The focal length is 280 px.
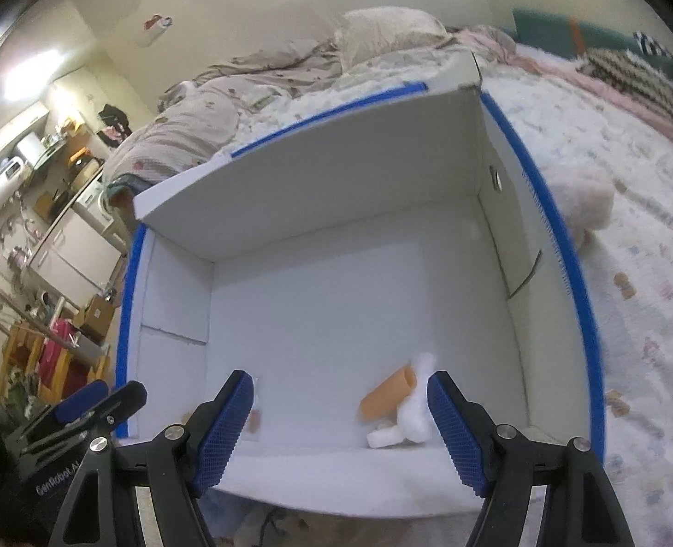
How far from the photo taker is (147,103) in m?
1.233

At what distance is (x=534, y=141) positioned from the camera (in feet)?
1.115

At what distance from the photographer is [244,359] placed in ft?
0.905

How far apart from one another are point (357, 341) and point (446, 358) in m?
0.077

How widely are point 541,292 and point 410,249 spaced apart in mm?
131

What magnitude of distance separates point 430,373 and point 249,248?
239 millimetres

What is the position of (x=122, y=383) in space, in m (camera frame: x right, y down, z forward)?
(-0.193, 0.092, 0.186)

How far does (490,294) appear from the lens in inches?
8.17

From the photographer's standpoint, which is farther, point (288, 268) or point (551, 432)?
point (288, 268)

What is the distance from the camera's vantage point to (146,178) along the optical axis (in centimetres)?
47.0

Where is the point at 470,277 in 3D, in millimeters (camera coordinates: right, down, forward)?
(112, 1, 219)

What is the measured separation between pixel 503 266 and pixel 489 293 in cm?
2.6

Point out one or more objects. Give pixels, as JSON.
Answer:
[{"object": "cream plush", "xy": [584, 204]}]

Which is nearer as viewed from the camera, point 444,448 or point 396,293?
point 444,448

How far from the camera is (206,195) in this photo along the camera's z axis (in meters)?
0.233

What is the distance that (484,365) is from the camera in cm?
19.0

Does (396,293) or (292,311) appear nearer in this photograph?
(396,293)

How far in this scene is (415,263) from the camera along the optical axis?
24.3 centimetres
